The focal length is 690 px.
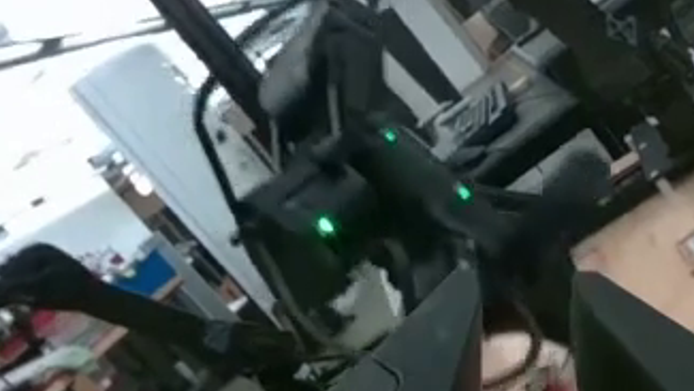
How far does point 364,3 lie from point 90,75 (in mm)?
4008

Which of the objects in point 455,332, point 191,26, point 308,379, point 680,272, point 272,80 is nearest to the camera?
point 455,332

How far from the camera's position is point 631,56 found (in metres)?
0.655

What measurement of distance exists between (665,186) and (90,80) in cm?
396.5

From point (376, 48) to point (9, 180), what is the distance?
16.780 ft

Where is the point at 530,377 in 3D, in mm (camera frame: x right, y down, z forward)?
(159, 157, 587)

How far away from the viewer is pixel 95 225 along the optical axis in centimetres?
508.2

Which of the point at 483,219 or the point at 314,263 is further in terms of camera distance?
the point at 483,219

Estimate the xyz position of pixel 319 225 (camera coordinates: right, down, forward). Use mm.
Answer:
(-13, 16, 376)

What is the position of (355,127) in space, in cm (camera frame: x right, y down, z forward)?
(0.6, -4.0, 41.0)

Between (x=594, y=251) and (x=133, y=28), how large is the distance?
4049 millimetres

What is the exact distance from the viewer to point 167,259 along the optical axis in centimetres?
461.8

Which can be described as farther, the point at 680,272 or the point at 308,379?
the point at 308,379

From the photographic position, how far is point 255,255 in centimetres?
40.6

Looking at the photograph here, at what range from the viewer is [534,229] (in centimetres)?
38.4

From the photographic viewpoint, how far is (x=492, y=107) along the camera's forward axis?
4.394 ft

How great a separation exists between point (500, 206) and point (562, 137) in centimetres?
74.3

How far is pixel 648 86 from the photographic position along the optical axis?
68.8cm

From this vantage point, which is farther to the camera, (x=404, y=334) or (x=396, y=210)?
(x=396, y=210)

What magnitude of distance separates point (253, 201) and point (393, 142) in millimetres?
92

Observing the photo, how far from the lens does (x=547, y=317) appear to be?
0.417 m

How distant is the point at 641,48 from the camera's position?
0.662m

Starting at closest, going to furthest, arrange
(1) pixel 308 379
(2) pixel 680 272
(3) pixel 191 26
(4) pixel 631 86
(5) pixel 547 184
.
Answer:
(5) pixel 547 184, (2) pixel 680 272, (4) pixel 631 86, (3) pixel 191 26, (1) pixel 308 379
